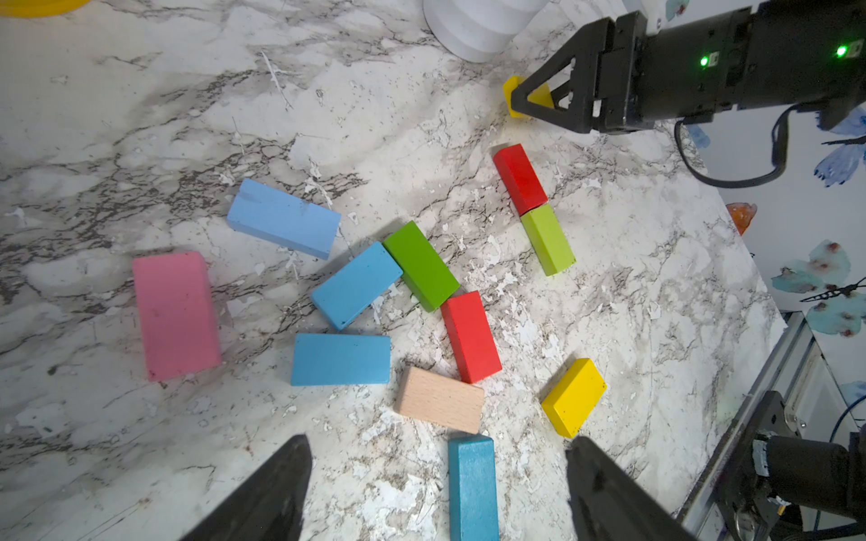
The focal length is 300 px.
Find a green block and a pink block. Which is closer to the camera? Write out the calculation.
Green block: pixel (428, 277), depth: about 22.3 cm
Pink block: pixel (172, 288), depth: about 15.9 cm
Depths: 15.9 < 22.3
Closer to the camera: pink block
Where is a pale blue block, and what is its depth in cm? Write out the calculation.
Pixel: (269, 215)
Edge pixels: (275, 243), (292, 195)
Span in pixels = sqrt((292 - 275)^2 + (243 - 195)^2) = 51 px
True span: about 3.0 cm
Depth = focal length * true span / span in pixels = 300 * 3.0 / 51 = 17.6 cm
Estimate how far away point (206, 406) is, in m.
0.166
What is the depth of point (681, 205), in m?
0.433
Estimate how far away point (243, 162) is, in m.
0.203
